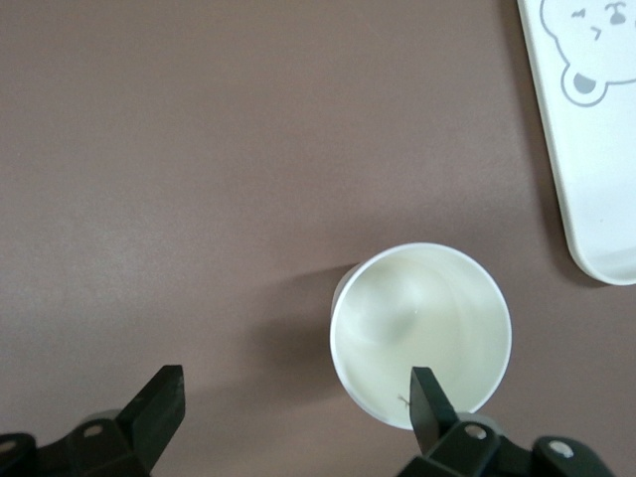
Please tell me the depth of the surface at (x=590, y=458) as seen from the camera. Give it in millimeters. approximately 94 mm
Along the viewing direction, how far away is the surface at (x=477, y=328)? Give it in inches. approximately 7.2 in
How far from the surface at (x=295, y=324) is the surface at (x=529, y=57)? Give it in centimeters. approximately 22.9 cm
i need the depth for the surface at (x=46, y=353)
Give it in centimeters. approximately 22.5 cm
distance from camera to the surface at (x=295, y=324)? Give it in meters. approximately 0.237 m
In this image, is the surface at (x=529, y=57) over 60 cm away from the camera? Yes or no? no
